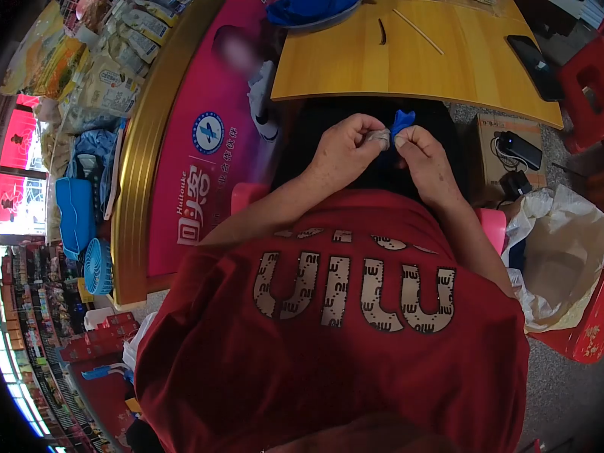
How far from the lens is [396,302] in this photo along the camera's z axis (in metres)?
0.15

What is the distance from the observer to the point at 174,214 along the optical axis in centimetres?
40.6

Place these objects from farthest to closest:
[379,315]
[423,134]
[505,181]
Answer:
[505,181] → [423,134] → [379,315]

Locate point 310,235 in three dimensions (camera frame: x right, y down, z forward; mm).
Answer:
(7, 8, 198)

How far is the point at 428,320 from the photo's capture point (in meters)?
0.14

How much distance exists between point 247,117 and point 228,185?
6.99 inches

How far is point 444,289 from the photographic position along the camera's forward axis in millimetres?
156

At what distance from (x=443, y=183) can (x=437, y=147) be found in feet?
0.14

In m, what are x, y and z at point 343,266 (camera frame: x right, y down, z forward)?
(0.031, 0.031, 0.175)

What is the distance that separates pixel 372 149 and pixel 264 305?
20.5 cm

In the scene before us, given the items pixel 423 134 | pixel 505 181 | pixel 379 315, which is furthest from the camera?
pixel 505 181

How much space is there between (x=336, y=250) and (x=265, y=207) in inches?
4.89

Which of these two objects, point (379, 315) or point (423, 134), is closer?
point (379, 315)

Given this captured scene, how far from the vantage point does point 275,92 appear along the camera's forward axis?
0.41 metres

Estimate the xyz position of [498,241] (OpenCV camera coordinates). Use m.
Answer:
(0.291, 0.026, 0.254)

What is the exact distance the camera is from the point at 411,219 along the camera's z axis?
23.9 centimetres

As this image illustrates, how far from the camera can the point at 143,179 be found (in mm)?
307

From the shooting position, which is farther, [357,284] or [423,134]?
[423,134]

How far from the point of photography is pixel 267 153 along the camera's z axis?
0.65 meters

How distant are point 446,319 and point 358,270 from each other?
7.9cm

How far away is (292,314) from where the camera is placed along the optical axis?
0.522 ft

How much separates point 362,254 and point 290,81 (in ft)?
1.26
